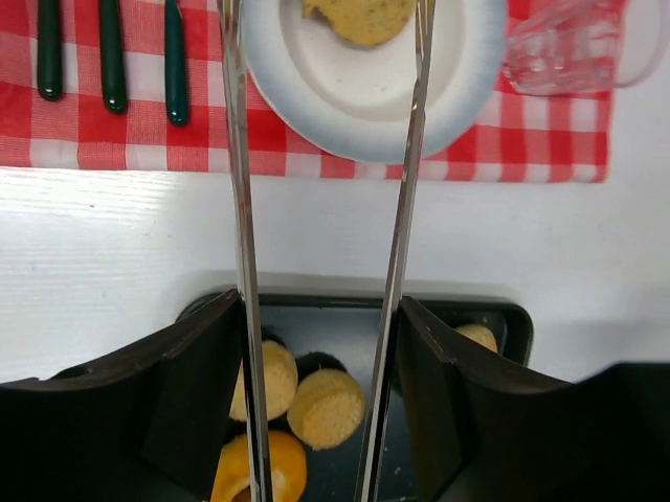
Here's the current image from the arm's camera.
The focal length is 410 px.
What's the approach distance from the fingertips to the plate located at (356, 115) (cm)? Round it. 19
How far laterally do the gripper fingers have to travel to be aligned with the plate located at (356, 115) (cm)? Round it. 2 right
